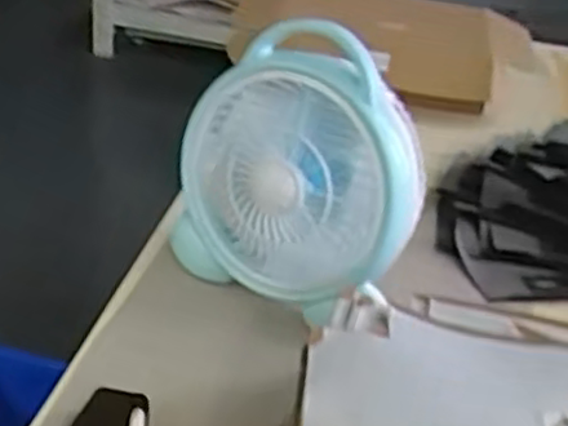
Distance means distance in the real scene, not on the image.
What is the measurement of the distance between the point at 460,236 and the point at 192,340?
1.080 feet

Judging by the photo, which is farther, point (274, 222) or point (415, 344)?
point (274, 222)

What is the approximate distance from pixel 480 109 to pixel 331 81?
531mm

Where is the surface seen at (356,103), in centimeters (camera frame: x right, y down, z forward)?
(5.7, -8.5, 68.2)

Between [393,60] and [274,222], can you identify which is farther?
[393,60]

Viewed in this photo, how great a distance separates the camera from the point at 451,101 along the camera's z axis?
115.3 cm

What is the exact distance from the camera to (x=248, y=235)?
74.9 cm

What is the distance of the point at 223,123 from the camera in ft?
2.58

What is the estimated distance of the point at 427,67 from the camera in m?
1.15

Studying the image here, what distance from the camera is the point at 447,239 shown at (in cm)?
91.0

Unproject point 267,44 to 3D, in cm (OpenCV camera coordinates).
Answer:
(-1.4, -13.8, 71.3)

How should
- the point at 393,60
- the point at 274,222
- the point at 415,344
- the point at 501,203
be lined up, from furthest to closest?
1. the point at 393,60
2. the point at 501,203
3. the point at 274,222
4. the point at 415,344

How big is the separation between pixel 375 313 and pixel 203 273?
23.2 cm

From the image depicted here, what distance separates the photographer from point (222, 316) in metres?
0.76

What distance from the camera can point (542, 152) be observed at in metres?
1.04

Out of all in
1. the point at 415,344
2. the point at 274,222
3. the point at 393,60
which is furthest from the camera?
the point at 393,60

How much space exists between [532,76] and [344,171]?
0.55 meters

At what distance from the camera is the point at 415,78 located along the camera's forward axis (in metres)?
1.15

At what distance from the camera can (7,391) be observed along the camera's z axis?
1.42 meters

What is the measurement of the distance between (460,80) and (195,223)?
487 mm

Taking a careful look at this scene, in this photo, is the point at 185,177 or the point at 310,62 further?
the point at 185,177

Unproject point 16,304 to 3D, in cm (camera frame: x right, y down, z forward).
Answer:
(-70.5, 23.9, 220.4)

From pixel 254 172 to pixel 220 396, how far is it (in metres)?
0.19
